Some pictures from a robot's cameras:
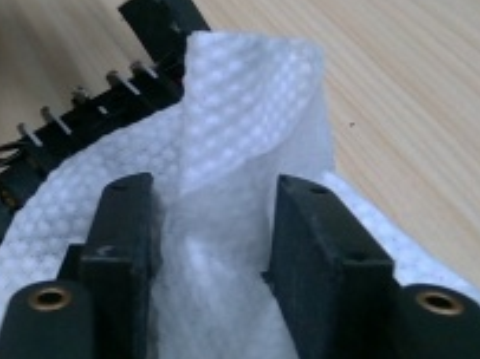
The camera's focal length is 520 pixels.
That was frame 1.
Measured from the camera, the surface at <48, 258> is 0.09 m away.
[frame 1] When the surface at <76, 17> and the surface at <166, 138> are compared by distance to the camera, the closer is the surface at <166, 138>.
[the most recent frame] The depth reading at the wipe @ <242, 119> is 0.09 m.
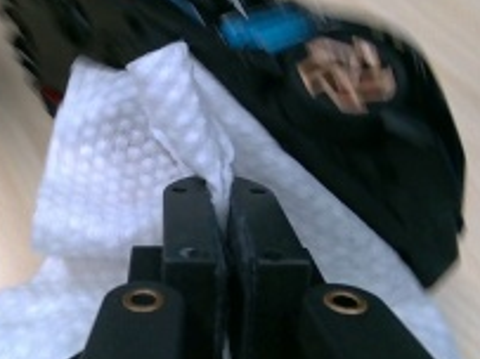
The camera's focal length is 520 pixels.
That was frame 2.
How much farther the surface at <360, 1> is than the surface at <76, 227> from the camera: 0.12 m.
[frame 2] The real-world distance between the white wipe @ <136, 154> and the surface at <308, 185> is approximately 0.04 m.
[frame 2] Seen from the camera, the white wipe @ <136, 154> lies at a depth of 0.11 m.
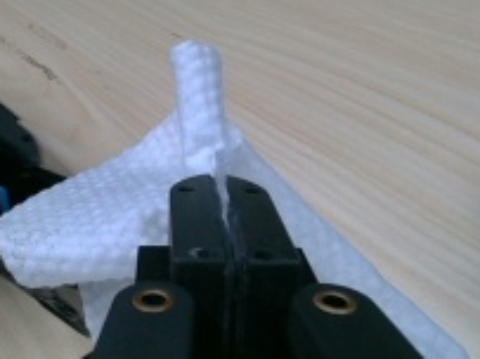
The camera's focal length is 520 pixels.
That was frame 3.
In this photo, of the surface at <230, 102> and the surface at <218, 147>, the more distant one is the surface at <230, 102>.
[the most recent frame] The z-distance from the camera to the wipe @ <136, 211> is 0.11 m.
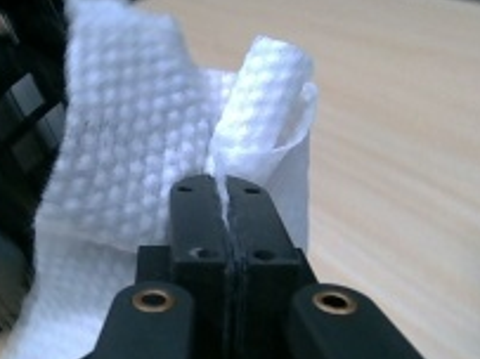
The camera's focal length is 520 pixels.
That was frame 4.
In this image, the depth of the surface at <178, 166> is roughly 0.12 m.
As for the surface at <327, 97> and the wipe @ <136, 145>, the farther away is the surface at <327, 97>.
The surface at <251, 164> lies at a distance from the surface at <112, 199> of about 0.03 m.
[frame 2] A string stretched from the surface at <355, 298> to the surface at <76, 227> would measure 0.05 m.
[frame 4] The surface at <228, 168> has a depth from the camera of 0.12 m.
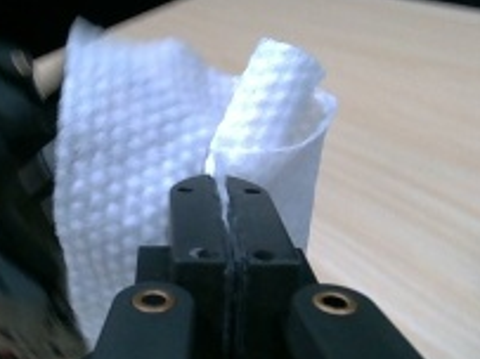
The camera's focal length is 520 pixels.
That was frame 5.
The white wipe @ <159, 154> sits 0.12 m from the camera.
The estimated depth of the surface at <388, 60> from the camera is 0.41 m.
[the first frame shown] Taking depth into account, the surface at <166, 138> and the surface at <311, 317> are 0.04 m apart.
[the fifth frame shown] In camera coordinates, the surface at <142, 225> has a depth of 0.11 m.
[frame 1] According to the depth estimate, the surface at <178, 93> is 0.14 m from the camera.
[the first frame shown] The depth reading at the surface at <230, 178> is 0.09 m.
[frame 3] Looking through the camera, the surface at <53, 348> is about 0.18 m away.
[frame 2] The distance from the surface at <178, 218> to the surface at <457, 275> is 0.10 m.
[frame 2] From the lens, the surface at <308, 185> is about 0.10 m away.
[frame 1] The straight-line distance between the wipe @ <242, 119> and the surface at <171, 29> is 0.06 m.
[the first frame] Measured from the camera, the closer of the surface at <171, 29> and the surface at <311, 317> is the surface at <311, 317>.
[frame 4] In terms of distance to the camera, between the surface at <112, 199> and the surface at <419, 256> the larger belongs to the surface at <419, 256>.
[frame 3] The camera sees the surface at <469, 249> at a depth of 0.20 m.
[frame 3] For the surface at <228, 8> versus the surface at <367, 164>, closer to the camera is the surface at <367, 164>.
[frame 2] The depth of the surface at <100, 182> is 0.10 m.
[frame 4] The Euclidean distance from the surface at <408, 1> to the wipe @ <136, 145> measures 0.43 m.
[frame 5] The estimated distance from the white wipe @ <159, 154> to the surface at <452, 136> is 0.26 m.
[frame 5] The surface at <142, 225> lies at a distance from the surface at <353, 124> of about 0.26 m.
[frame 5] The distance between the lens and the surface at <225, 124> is 0.12 m.
